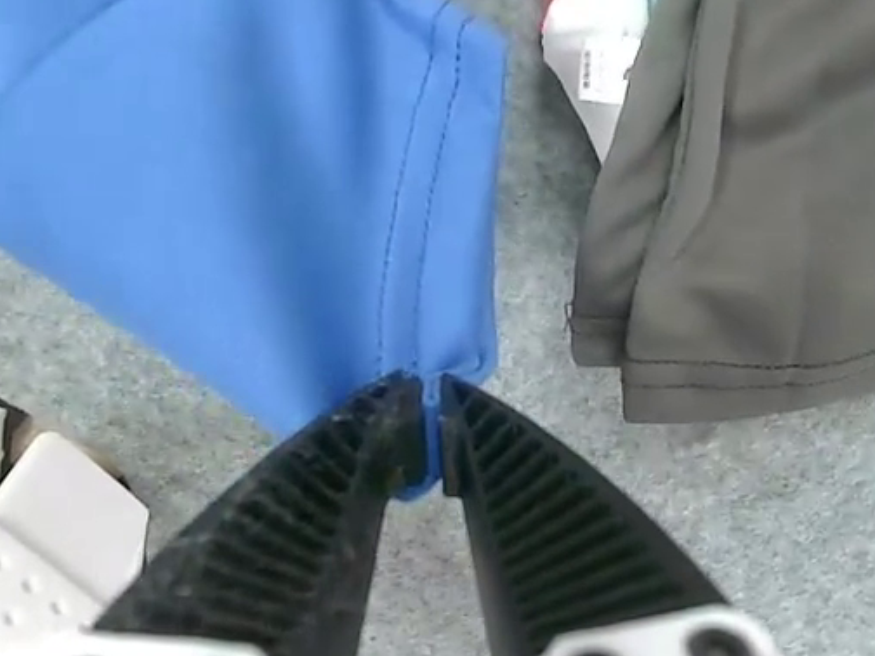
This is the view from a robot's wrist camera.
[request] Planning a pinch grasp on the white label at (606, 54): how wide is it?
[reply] 0.012 metres
